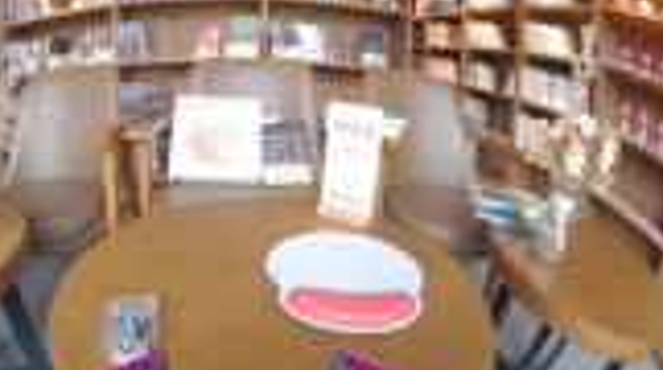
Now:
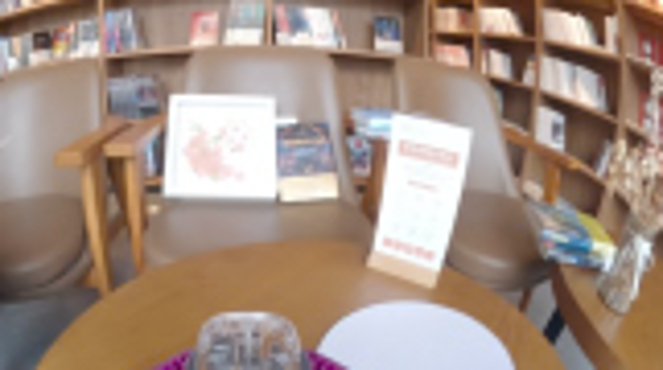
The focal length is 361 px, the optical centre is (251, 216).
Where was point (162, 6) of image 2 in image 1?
[170, 19]
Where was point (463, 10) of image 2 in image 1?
[452, 25]
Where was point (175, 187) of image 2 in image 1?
[177, 170]
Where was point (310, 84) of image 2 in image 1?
[292, 90]
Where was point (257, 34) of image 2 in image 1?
[253, 48]
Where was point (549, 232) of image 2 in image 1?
[479, 198]
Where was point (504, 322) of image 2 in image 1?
[422, 250]
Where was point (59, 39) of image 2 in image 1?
[76, 45]
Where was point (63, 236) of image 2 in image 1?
[85, 204]
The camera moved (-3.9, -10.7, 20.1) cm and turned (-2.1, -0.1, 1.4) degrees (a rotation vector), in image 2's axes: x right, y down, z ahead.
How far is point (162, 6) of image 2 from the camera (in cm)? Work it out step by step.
Match in image 1: (170, 19)
Lens distortion: too large to triangulate
Estimated depth ≈ 180.8 cm
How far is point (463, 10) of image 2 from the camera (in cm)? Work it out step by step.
Match in image 1: (452, 25)
Lens distortion: too large to triangulate
Estimated depth ≈ 262.4 cm
